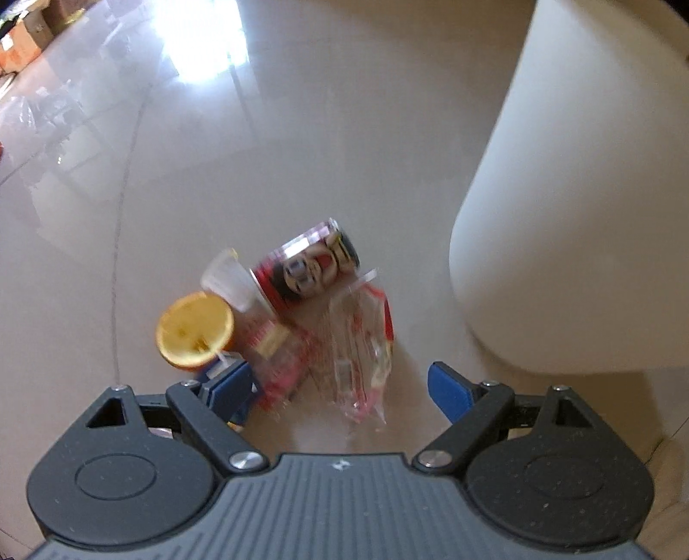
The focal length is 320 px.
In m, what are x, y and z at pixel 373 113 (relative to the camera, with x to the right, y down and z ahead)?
(0.039, -0.250, 0.399)

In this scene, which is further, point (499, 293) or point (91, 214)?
point (91, 214)

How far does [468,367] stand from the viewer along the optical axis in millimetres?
290

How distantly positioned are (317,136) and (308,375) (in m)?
0.29

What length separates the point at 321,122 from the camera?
15.26 inches

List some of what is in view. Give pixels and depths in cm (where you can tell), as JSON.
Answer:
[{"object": "red packet", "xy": [280, 361], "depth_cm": 27.6}, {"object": "clear plastic wrapper", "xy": [363, 344]}, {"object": "small clear cup", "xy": [225, 280]}, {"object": "red printed can", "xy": [308, 269], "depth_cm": 26.7}]

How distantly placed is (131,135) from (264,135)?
0.787 ft

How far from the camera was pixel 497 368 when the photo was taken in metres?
0.29

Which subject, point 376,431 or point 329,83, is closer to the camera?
point 376,431

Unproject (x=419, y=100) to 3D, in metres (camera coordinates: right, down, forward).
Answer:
(0.113, -0.292, 0.416)

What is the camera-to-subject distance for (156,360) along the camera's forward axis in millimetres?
282

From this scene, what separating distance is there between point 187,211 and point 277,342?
197 millimetres

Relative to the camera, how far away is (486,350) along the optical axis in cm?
29.6

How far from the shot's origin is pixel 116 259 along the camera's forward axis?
315mm

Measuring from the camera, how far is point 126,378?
273 mm

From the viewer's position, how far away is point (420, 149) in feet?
1.24

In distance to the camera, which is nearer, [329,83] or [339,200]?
[339,200]

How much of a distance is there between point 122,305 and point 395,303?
11.85 inches
